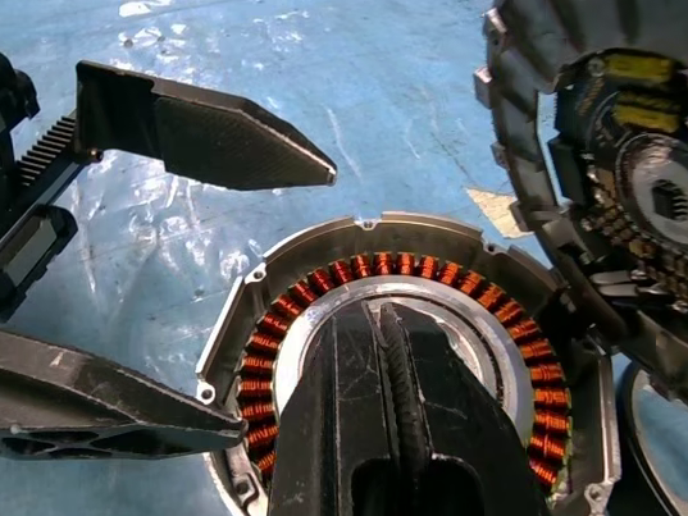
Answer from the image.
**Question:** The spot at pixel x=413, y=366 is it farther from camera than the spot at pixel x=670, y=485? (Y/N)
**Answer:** N.

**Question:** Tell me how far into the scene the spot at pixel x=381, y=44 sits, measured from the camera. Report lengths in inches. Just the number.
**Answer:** 11.2

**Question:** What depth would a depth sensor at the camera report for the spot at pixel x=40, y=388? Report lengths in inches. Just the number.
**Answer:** 3.2

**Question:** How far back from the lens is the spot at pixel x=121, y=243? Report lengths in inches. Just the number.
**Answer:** 7.4

